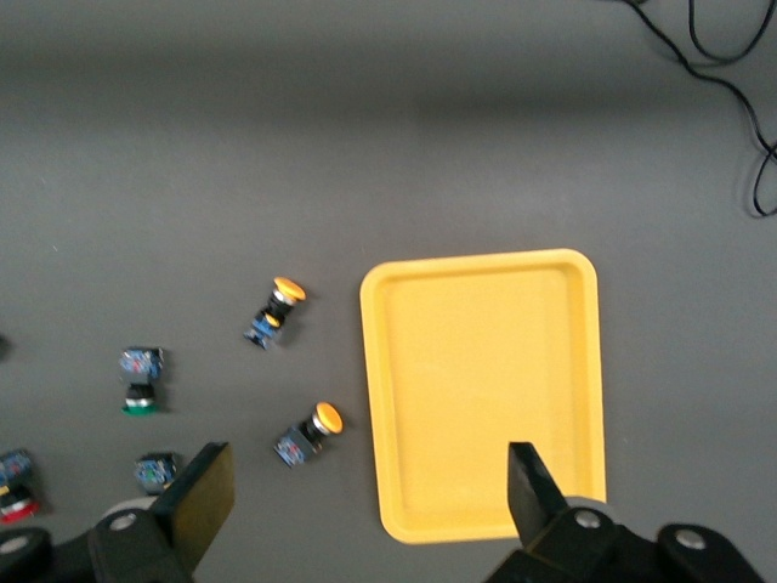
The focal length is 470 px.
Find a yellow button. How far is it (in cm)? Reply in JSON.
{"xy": [328, 413], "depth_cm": 55.4}
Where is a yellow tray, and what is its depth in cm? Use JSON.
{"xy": [481, 343], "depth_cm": 55.9}
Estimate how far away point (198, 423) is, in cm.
57.6
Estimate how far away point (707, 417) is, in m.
0.559
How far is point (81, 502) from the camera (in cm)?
58.7
